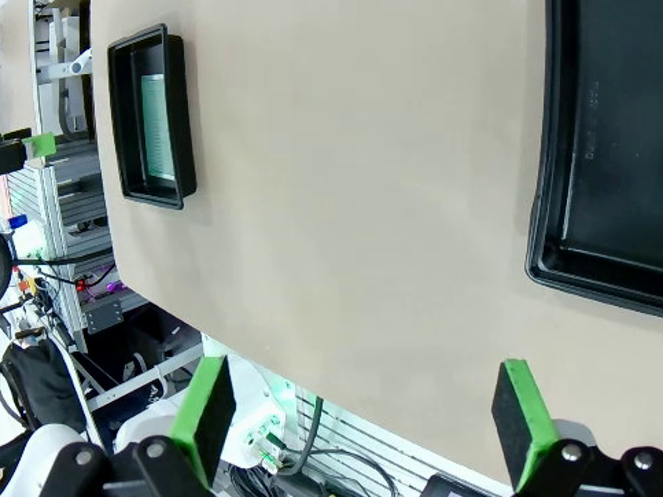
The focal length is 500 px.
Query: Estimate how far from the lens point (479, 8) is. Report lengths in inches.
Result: approximately 10.3 in
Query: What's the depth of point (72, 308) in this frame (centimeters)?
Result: approximately 158.8 cm
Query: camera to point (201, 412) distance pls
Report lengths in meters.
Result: approximately 0.119 m
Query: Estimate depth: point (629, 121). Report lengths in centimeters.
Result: approximately 22.4 cm
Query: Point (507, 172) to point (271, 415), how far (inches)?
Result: approximately 23.9 in
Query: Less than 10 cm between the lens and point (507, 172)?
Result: no
